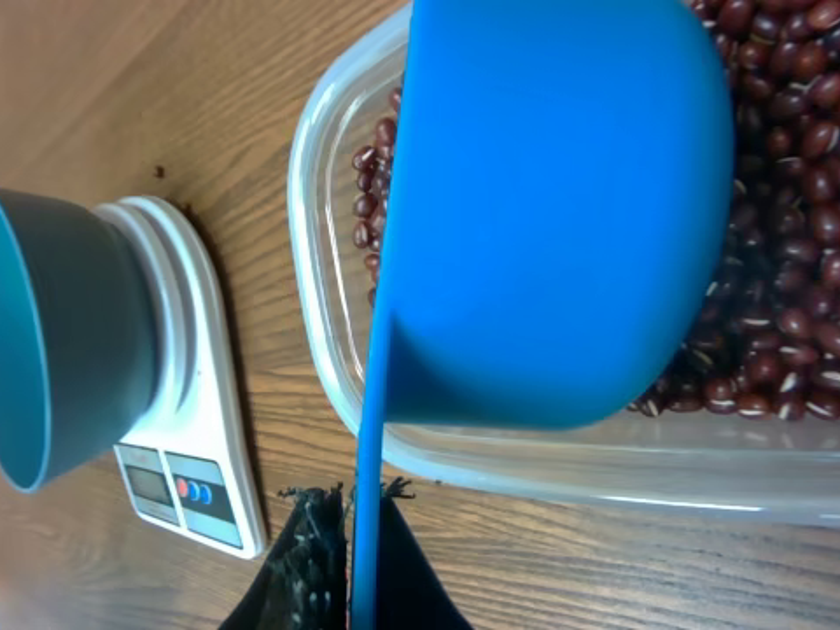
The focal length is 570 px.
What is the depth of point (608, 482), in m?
0.118
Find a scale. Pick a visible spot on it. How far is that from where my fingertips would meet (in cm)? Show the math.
Where the fingertips would meet: at (360, 521), depth ≈ 9.5 cm
Scale: at (181, 452), depth ≈ 34.6 cm
Ahead = object depth - fingertip depth = 34.6 - 9.5 = 25.1 cm
Right of the fingertips ≈ -11.0 cm
Down from the fingertips ≈ 5.1 cm
Straight-line distance = √(ahead² + right² + down²) = √(25.1² + (-11.0)² + 5.1²) = 27.9 cm
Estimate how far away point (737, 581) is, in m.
0.164
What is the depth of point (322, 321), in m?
0.168
